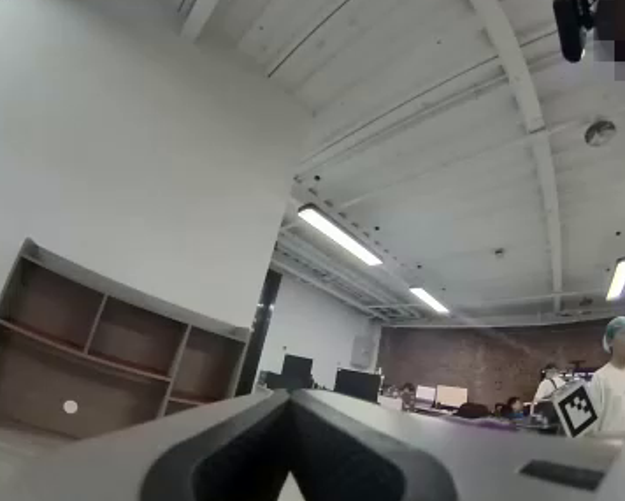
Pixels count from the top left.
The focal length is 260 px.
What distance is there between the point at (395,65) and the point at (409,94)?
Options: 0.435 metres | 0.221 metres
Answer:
0.221 metres
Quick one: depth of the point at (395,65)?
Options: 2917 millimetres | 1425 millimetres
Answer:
1425 millimetres
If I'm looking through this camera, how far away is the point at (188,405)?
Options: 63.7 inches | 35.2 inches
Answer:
35.2 inches
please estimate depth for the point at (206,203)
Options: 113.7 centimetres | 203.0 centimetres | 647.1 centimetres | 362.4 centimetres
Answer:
113.7 centimetres
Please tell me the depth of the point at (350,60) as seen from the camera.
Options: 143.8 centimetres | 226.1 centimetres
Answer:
143.8 centimetres
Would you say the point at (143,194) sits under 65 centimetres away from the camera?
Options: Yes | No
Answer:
No
